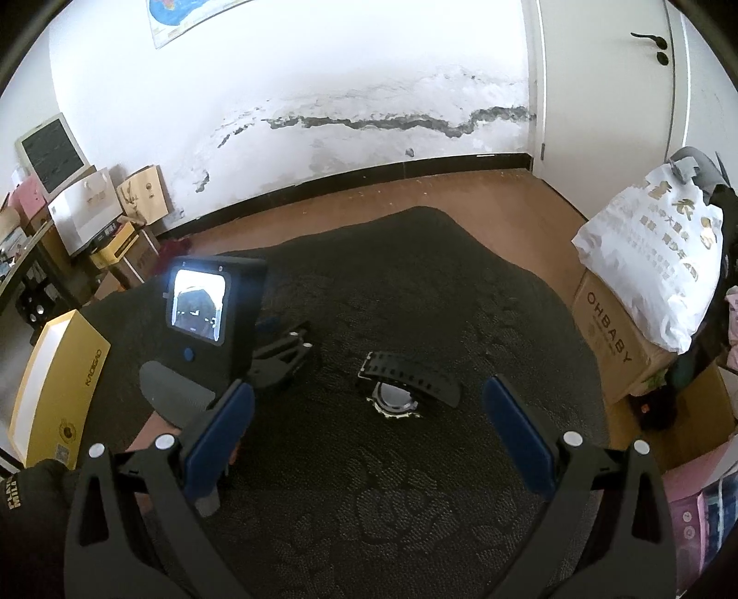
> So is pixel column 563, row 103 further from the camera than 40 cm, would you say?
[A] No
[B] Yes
[B] Yes
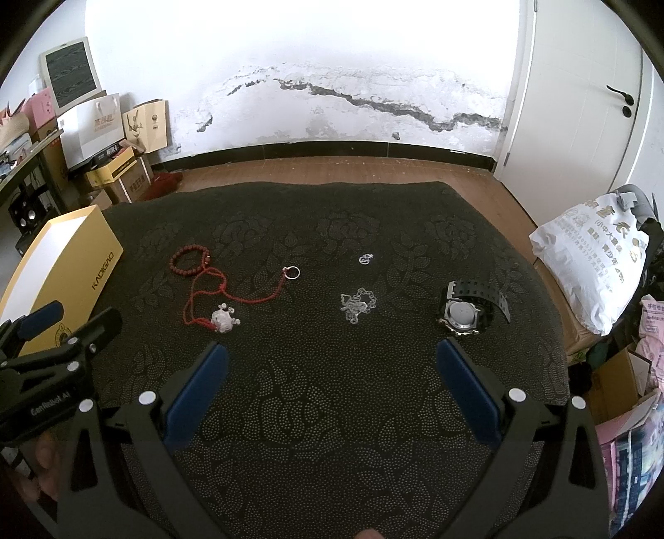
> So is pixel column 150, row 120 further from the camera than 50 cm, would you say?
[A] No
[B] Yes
[B] Yes
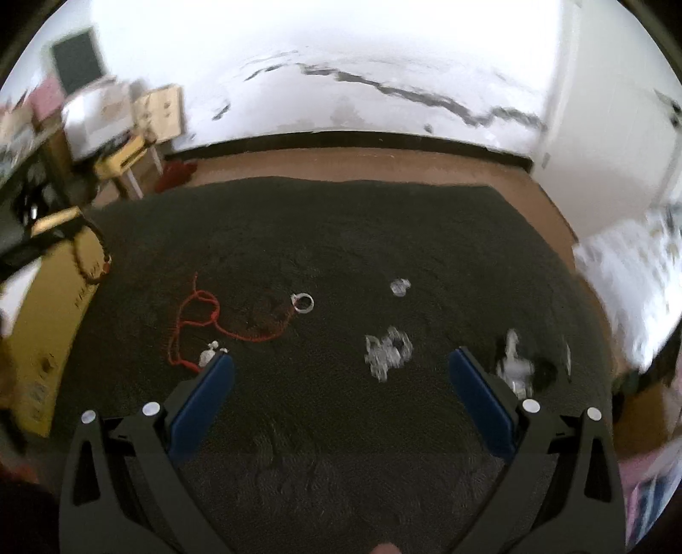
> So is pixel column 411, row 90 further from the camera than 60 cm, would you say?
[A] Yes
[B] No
[A] Yes
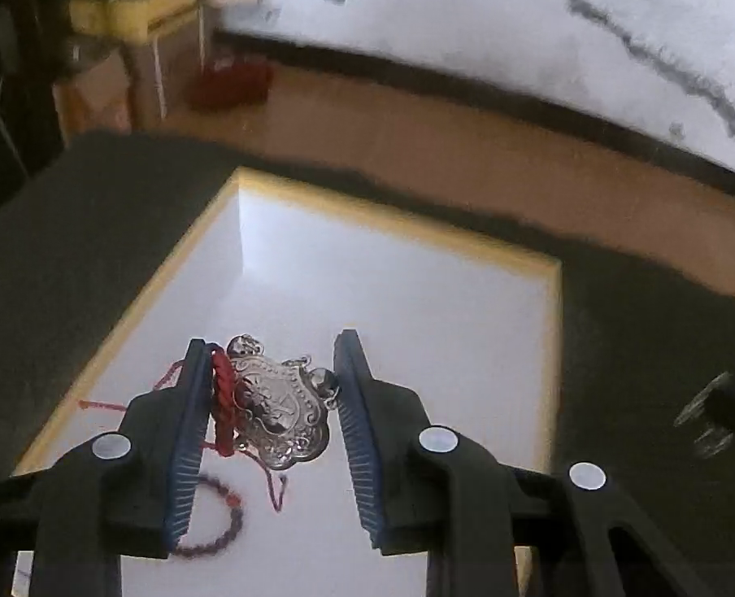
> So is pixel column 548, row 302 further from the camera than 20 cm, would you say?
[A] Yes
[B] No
[A] Yes
